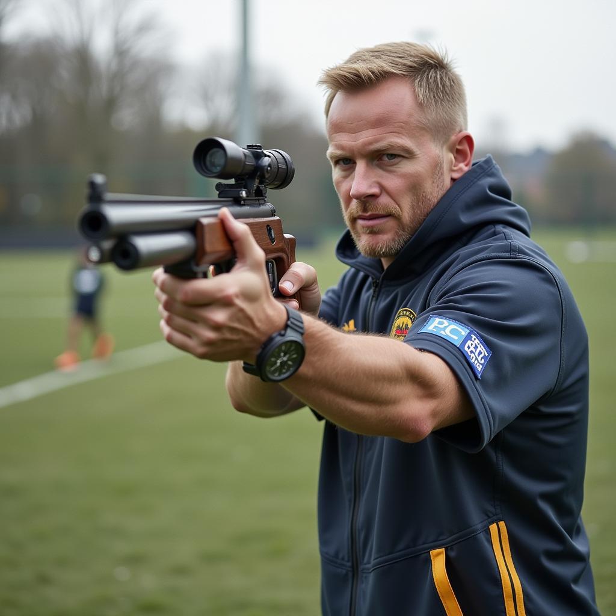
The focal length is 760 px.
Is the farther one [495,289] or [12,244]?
[12,244]

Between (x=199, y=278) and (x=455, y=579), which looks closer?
(x=199, y=278)

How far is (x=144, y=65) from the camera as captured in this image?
49.0 m

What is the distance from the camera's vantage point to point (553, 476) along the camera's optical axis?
8.39 ft

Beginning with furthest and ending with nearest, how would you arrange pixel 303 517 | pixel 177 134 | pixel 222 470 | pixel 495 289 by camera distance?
pixel 177 134
pixel 222 470
pixel 303 517
pixel 495 289

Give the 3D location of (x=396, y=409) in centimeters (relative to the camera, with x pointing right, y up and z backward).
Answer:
(24, -28, -208)

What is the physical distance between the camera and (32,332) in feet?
52.4

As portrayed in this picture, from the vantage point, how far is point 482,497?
2453 millimetres

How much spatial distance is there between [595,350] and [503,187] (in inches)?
426

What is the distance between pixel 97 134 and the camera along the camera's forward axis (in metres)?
47.7

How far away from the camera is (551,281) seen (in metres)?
2.39

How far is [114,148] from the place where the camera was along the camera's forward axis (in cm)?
4769

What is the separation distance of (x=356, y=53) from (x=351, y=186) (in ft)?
1.68

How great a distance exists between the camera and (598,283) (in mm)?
23406

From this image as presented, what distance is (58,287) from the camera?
24.5 m

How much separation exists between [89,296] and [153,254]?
1134cm

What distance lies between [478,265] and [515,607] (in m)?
1.09

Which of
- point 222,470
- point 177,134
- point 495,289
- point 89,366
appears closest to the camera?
point 495,289

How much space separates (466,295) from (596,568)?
12.2ft

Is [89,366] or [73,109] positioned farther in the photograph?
[73,109]

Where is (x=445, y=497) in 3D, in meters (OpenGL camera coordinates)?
(0.44, -0.61, -2.46)

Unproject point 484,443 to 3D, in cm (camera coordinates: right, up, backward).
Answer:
(50, -39, -216)

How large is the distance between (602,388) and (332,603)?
8.09 meters
